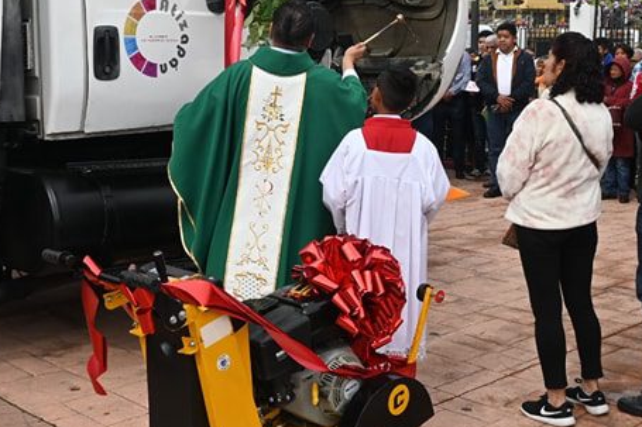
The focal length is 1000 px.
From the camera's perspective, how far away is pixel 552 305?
430cm

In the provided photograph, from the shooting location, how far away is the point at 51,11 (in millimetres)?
4745

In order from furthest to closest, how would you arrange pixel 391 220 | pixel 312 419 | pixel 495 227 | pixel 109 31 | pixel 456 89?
pixel 456 89 → pixel 495 227 → pixel 109 31 → pixel 391 220 → pixel 312 419

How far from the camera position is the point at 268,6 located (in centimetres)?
547

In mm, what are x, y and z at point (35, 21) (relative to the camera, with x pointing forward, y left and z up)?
(4797, 1396, 938)

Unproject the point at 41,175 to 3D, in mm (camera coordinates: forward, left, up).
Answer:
(5004, 1408, 193)

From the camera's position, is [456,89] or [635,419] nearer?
[635,419]

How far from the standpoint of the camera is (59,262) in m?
3.32

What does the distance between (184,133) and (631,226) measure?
594cm

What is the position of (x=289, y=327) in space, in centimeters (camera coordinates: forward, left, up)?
(332, 10, -37)

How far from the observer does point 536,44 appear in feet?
85.5

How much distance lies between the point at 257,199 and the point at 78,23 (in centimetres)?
136

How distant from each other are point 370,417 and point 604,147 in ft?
5.27

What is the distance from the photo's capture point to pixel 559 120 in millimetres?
4197

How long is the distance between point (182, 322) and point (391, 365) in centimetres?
96

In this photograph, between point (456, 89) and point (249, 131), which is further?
point (456, 89)

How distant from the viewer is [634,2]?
825 inches

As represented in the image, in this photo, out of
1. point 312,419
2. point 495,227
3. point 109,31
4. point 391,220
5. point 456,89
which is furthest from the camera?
point 456,89

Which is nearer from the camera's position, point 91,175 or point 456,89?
point 91,175

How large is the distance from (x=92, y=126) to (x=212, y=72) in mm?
774

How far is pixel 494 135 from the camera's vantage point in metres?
11.1

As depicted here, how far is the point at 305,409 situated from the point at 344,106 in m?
1.46

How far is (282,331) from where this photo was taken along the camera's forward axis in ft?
10.7
